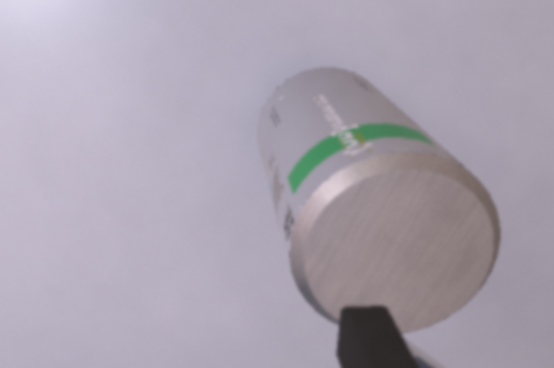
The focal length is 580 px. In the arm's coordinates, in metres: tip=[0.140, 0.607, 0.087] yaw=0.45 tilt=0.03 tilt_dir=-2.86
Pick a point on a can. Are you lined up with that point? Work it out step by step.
Can: pixel (372, 203)
Going straight down, the gripper lands at: (175, 118)
Error right in the picture: about 0.065 m
Error up in the picture: about 0.012 m, after correcting for the viewing angle (in raw pixels, the point is below the landing spot)
Picture right, in the arm's axes = (cos(yaw), sin(yaw)) = (cos(0.45), sin(0.45)) = (0.900, 0.435)
Picture up, in the arm's axes = (-sin(yaw), cos(yaw)) = (-0.435, 0.900)
Move = error right * picture right + error up * picture up = 0.065 * (0.900, 0.435) + 0.012 * (-0.435, 0.900) = (0.053, 0.039) m
New position = tip + move = (0.140, 0.607) + (0.053, 0.039) = (0.193, 0.646) m
Distance to move = sqrt(0.053^2 + 0.039^2) = 0.066 m
Lined up (within 0.02 m)? 0.066 >= 0.02, so no
